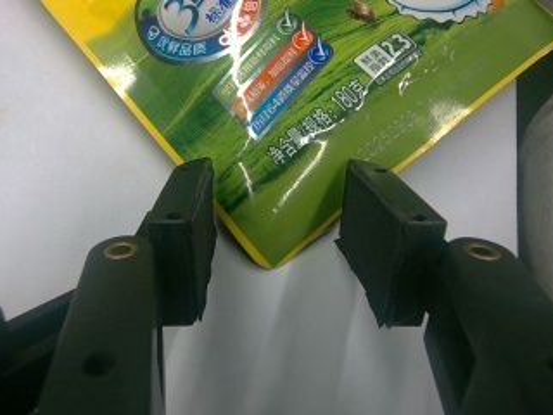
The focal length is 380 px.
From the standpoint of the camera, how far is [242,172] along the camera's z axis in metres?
0.100

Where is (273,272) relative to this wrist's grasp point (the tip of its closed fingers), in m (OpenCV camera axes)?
(0.001, 0.022, -0.004)

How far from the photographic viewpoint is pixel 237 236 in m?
0.101

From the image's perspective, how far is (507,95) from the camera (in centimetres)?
14.4

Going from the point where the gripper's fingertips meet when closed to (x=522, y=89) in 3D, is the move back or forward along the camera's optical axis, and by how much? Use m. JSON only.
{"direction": "forward", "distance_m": 0.040}

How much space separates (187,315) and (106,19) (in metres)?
0.105

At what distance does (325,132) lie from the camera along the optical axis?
101 mm

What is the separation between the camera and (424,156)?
127 millimetres

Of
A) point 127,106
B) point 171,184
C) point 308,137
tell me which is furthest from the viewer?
point 127,106

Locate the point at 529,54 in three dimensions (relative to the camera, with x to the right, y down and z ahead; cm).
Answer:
(7.8, -4.7, 12.0)

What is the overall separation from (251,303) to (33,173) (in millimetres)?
75

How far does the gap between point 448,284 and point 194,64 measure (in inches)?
3.68

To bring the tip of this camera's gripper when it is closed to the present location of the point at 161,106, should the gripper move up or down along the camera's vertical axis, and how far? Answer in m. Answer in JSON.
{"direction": "up", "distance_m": 0.027}

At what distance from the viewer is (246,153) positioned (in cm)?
10.1

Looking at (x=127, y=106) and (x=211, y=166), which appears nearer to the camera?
(x=211, y=166)

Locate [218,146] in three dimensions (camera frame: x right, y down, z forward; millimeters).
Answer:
(-16, -17, 102)

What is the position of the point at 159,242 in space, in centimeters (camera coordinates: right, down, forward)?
(-2.1, 0.6, 6.7)

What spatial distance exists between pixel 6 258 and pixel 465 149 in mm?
145

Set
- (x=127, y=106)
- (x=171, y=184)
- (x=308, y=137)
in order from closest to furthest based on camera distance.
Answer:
(x=171, y=184) < (x=308, y=137) < (x=127, y=106)

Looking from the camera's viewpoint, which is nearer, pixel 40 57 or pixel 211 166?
pixel 211 166

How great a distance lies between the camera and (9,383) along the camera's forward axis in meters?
0.049

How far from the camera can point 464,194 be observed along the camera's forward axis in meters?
0.123

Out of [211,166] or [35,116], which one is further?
[35,116]

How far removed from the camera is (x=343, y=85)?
0.340 ft

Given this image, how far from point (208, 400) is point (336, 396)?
0.031m

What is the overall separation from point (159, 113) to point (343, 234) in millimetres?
66

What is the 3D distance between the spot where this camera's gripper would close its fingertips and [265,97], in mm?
28
